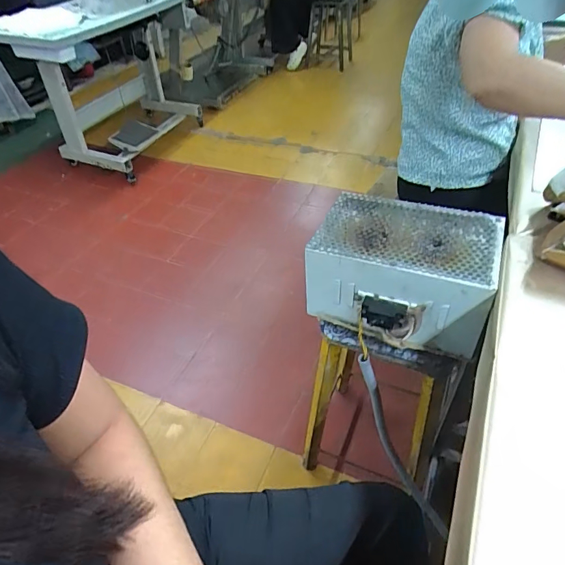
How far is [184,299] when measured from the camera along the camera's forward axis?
5.338 ft

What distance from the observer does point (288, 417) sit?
1.237 meters

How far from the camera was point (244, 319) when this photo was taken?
5.264 feet

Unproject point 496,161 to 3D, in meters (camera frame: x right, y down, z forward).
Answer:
(0.497, -0.281, 0.972)

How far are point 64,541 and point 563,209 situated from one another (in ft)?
2.522

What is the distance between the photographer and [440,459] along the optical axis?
1.085 metres

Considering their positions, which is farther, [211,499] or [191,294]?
[191,294]

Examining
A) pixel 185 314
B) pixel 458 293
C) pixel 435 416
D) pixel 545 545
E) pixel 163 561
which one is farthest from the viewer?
pixel 185 314

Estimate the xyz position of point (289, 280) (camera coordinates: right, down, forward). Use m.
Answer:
(0.028, -0.009, 1.687)

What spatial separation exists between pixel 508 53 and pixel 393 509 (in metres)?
0.667

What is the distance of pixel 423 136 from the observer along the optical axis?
965 millimetres

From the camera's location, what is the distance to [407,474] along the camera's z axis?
948mm

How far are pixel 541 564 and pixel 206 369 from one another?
3.598ft

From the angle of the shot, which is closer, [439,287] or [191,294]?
[439,287]

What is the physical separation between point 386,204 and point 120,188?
6.146 feet

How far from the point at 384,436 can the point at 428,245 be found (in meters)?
0.455

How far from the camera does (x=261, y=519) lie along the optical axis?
56.0 centimetres

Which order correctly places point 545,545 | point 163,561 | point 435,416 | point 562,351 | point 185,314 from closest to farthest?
point 163,561 < point 545,545 < point 562,351 < point 435,416 < point 185,314

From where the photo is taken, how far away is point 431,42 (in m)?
0.853

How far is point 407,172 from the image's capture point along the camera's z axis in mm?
1038

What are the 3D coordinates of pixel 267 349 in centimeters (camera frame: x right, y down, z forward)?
(-5.2, 23.6, 147.9)

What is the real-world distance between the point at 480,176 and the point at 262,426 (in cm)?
89.8

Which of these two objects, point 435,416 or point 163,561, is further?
point 435,416
